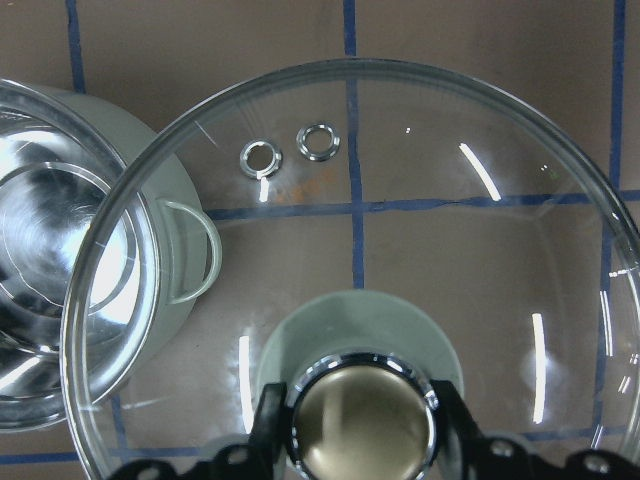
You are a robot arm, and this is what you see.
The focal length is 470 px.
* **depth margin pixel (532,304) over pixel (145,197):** 123 mm
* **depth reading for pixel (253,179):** 367 mm
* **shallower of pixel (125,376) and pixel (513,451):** Pixel (513,451)
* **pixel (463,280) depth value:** 425 mm
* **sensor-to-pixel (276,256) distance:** 428 mm
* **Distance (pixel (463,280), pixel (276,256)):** 172 mm
